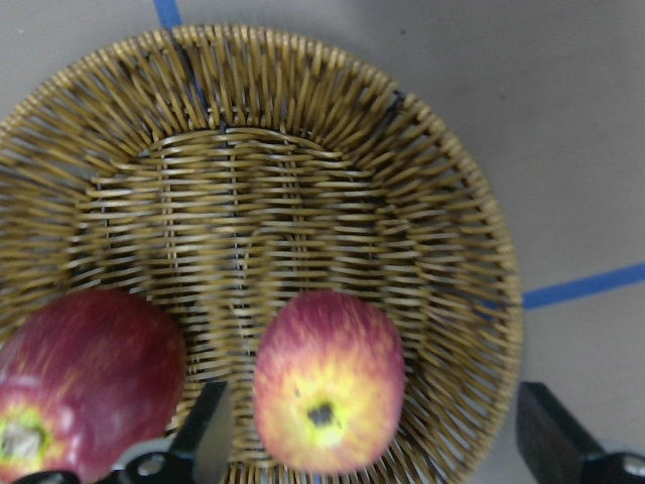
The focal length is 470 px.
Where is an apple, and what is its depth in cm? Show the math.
Location: (330, 368)
Edge pixels: (254, 376), (403, 388)
Apparent size = √((403 − 254)² + (388 − 376)²) = 149 px
Actual size ≈ 5.8 cm
Distance from the camera = focal length × actual size / apparent size = 470 × 5.8 / 149 = 18.3 cm
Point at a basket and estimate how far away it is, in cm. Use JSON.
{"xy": [218, 171], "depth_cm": 22.1}
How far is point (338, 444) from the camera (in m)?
0.17
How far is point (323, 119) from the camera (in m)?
0.20
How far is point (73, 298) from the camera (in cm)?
19.1
